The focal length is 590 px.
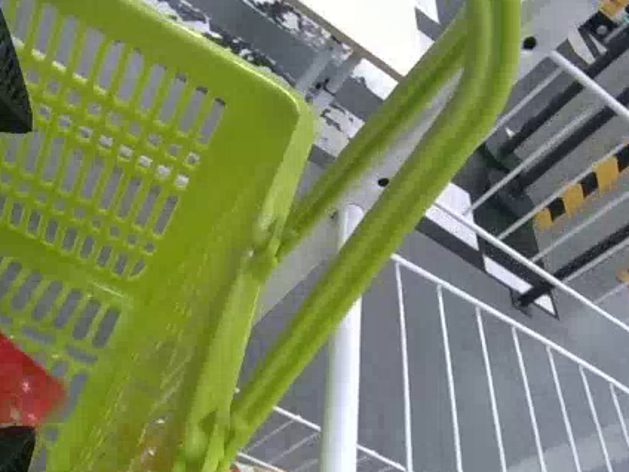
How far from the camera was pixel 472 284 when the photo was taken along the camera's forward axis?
2.27 metres

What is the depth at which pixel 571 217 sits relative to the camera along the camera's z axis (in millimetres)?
2975

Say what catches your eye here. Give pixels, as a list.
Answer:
- basket [126,227]

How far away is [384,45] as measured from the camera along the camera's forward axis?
110.4 cm

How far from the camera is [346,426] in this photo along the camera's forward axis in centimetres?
18.0
